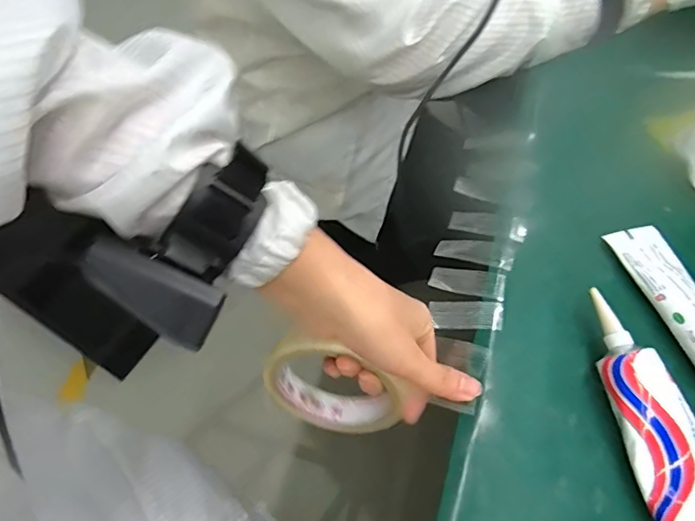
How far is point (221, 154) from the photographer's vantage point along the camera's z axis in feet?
0.773

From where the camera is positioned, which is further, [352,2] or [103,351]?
[103,351]

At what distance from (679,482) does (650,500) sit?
17 millimetres

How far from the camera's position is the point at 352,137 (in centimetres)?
68.8

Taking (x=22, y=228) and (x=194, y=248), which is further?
(x=22, y=228)

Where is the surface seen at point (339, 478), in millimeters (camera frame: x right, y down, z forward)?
(-17, 427, 971)

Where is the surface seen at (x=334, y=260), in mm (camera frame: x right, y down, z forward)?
(-7, 0, 257)

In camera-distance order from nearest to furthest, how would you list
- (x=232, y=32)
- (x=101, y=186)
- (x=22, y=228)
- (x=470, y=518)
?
(x=101, y=186) → (x=470, y=518) → (x=232, y=32) → (x=22, y=228)

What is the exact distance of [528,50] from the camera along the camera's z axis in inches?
17.34

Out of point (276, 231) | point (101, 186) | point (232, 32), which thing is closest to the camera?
point (101, 186)

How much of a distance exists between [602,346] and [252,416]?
798 millimetres

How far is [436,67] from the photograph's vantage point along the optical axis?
435 millimetres

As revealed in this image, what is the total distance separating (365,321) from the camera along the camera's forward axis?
266 mm

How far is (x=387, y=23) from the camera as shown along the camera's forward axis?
1.343ft

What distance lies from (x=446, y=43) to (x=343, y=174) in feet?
1.027

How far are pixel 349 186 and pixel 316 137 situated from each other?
0.083 m

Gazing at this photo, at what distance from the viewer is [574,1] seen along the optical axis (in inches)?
17.09

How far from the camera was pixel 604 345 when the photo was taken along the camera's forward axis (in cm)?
31.4

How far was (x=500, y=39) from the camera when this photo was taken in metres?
0.434

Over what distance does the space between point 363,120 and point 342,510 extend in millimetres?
706

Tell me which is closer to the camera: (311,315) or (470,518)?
(311,315)

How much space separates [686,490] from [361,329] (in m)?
0.184

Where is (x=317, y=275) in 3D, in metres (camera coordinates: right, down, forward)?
(-0.016, 0.008, 0.256)
